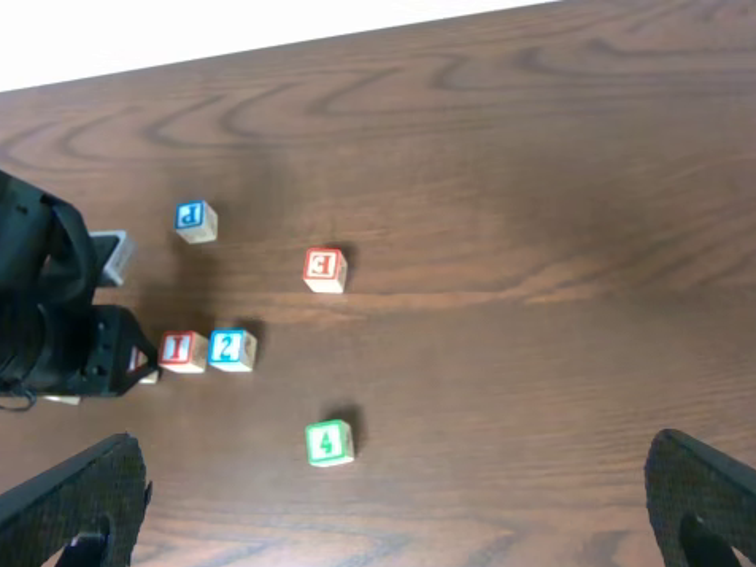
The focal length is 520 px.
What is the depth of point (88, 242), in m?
0.356
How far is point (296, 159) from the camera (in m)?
0.544
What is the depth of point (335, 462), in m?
0.409
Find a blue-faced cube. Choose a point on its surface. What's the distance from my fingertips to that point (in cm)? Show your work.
Where the fingertips would meet: pixel (386, 472), depth ~ 9.5 cm
Blue-faced cube: pixel (196, 221), depth ~ 49.6 cm
Forward = object depth - fingertip depth = 49.6 - 9.5 = 40.1 cm
Right of the fingertips ~ -18.4 cm
Down from the fingertips ~ -9.4 cm
Distance = sqrt(forward**2 + right**2 + down**2) = sqrt(40.1**2 + (-18.4)**2 + (-9.4)**2) = 45.1 cm
